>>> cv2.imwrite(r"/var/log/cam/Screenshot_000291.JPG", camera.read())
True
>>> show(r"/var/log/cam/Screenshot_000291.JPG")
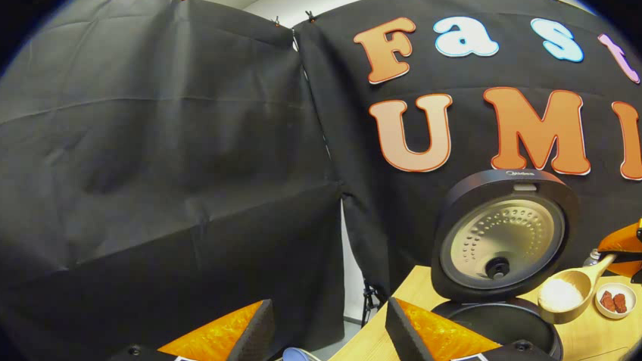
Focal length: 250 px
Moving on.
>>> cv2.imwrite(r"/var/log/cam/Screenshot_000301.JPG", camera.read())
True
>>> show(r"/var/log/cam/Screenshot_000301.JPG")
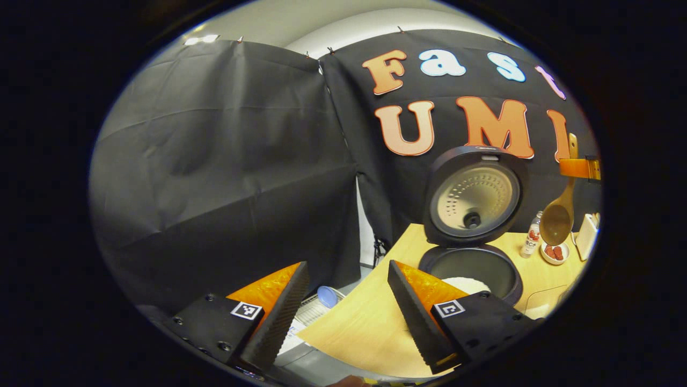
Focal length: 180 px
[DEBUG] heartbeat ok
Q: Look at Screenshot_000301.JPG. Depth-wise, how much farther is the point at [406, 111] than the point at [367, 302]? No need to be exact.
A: Roughly 35 cm farther from the camera.
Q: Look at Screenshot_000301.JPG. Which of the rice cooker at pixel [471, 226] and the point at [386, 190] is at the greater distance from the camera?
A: It would be the point at [386, 190].
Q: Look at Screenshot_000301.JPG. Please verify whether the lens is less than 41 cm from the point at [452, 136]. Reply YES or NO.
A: NO.
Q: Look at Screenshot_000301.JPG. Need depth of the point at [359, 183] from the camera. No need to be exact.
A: Looks like 113 cm.
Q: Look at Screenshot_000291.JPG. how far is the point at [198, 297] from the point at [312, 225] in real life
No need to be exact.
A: ~54 cm
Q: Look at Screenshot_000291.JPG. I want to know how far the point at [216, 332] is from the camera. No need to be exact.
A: The camera is 9 cm from the point at [216, 332].
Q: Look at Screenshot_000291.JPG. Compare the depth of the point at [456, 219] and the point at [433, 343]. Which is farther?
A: The point at [456, 219], by depth.
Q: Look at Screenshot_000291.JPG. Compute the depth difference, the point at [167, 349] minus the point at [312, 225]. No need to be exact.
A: That's about -88 cm.
